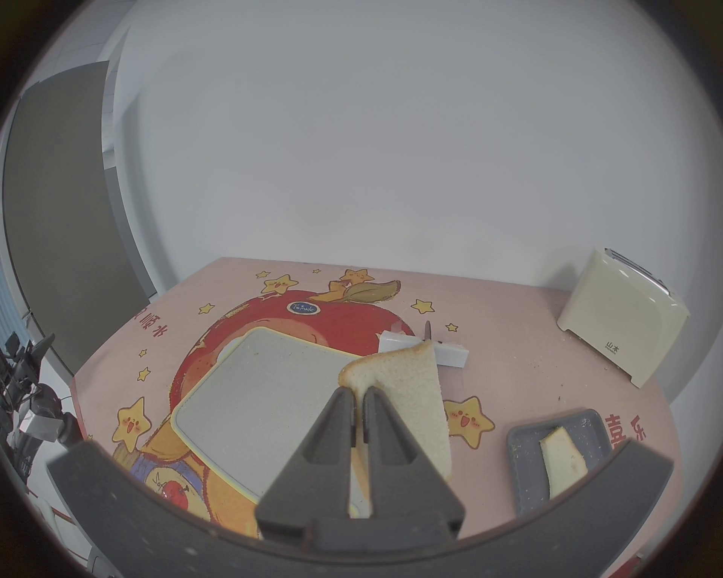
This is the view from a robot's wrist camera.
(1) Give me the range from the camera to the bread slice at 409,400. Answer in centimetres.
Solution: 8.8 centimetres
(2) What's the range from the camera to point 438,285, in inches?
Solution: 15.9 inches
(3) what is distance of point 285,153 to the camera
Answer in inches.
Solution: 14.6 inches
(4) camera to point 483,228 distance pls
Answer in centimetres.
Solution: 36.0 centimetres
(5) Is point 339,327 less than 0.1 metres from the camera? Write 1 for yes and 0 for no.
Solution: 0
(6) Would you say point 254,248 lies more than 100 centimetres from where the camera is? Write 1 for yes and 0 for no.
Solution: 0
